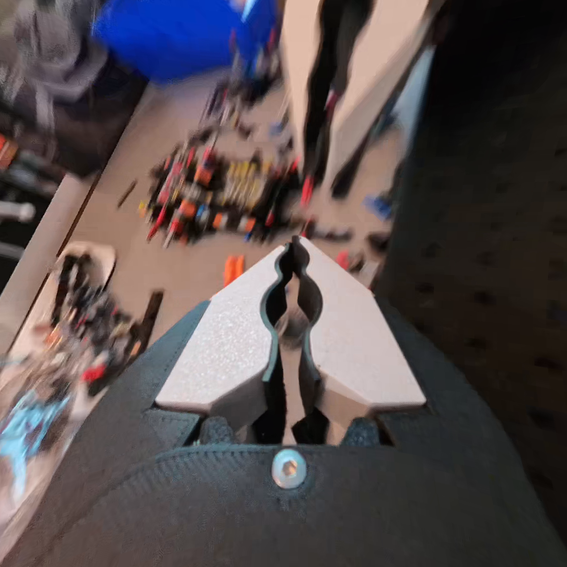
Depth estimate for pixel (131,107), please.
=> 498 mm from the camera.
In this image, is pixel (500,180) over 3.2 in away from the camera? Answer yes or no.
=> Yes.
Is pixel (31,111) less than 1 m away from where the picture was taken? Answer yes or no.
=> Yes.
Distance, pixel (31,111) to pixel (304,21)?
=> Estimated: 484 mm.
